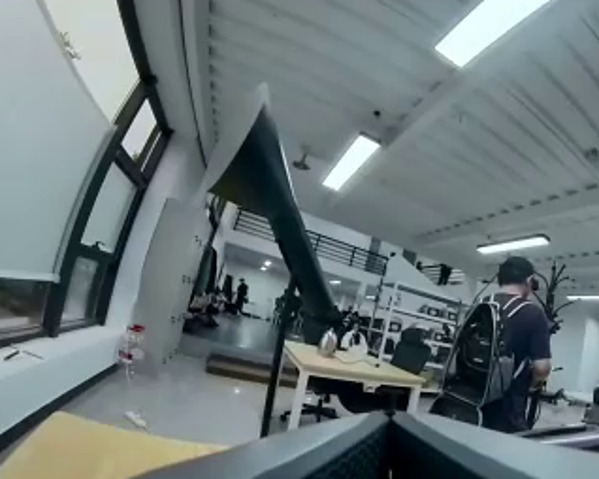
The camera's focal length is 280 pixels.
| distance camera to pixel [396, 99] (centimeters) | 211.5 |
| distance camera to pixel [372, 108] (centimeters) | 233.1 |
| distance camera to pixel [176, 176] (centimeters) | 313.2 |
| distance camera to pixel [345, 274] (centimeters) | 495.1 |
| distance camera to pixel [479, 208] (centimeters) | 315.5 |
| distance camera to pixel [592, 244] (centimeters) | 260.5 |
